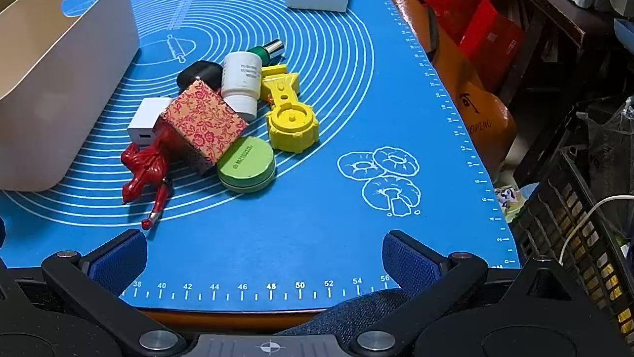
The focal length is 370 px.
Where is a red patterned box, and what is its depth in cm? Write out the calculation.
Location: (207, 125)
Opposite edges: (174, 100), (225, 151)
Apparent span = √((225 - 174)² + (151 - 100)²) = 72 px
Actual span ≈ 5.9 cm
Depth = focal length · actual span / apparent span = 370 · 5.9 / 72 = 30.3 cm
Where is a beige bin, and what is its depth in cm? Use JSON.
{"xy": [12, 108], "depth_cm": 24.1}
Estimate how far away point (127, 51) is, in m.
0.435
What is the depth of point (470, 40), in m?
0.862
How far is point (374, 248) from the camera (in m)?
0.257
